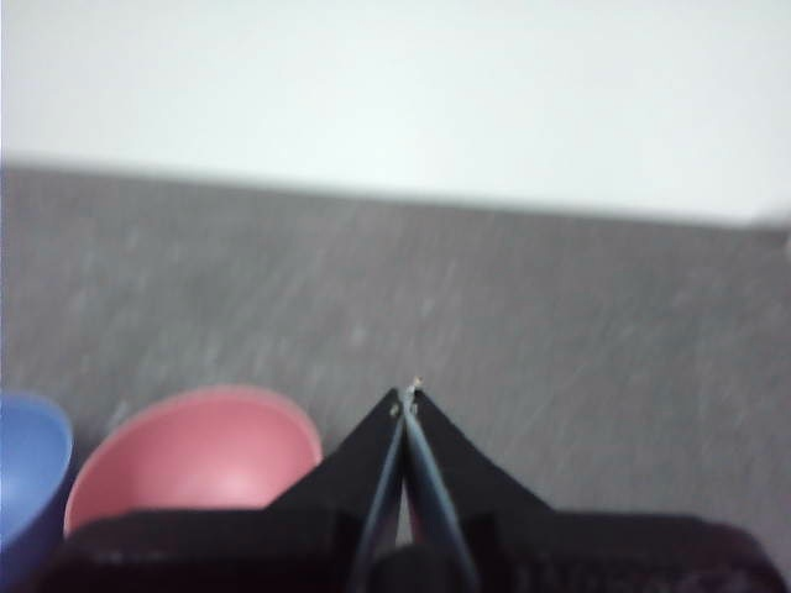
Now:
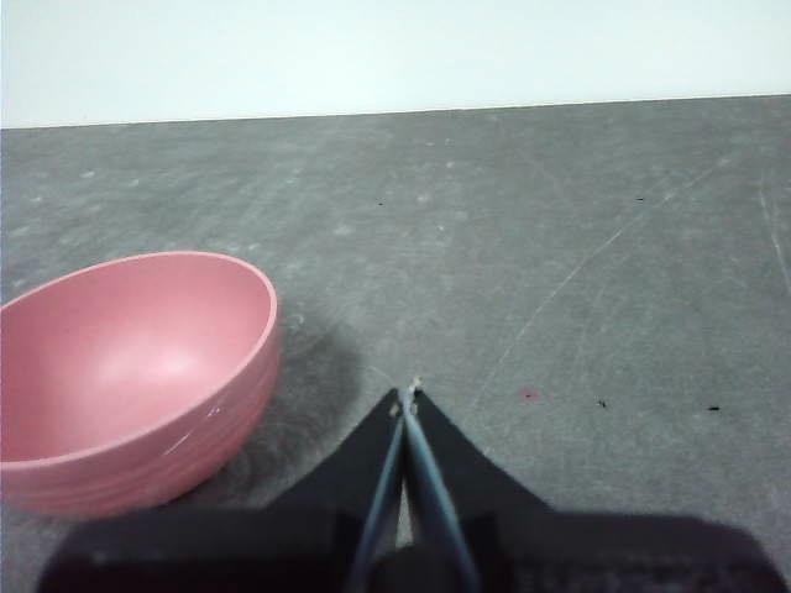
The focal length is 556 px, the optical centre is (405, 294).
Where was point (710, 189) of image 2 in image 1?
[663, 326]
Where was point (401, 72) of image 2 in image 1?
[414, 164]
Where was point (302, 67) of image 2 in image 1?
[327, 149]
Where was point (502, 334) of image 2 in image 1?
hidden
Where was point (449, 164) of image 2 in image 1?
[452, 266]
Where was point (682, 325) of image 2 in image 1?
[624, 465]
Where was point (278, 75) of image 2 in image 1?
[305, 154]
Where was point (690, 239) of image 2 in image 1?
[641, 378]
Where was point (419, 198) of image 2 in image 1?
[425, 303]
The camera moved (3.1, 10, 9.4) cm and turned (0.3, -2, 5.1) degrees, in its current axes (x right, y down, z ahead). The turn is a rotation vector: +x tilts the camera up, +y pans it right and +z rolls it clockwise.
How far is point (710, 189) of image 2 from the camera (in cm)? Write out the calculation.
In image 1: (663, 326)
Lens distortion: small
Corrected for the turn = (663, 326) rotated by (-0.3, 2, -5.1) degrees = (689, 305)
Parallax in y = 305 - 189 = 116 px
Pixels from centre = 305 - 294 = 11 px
Depth = (focal length * move down - pixels from centre * move ahead) / parallax = (556 * 10 - 11 * 9.4) / 116 = (5560 - 103.4) / 116 = 5456.6 / 116 = 47.0 cm
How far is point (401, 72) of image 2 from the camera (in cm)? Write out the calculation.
In image 1: (414, 164)
Lens distortion: small
Corrected for the turn = (414, 164) rotated by (-0.3, 2, -5.1) degrees = (422, 166)
Parallax in y = 166 - 72 = 94 px
Pixels from centre = 166 - 294 = -128 px
Depth = (focal length * move down - pixels from centre * move ahead) / parallax = (556 * 10 - (-128) * 9.4) / 94 = (5560 - (-1203.2)) / 94 = 6763.2 / 94 = 71.9 cm
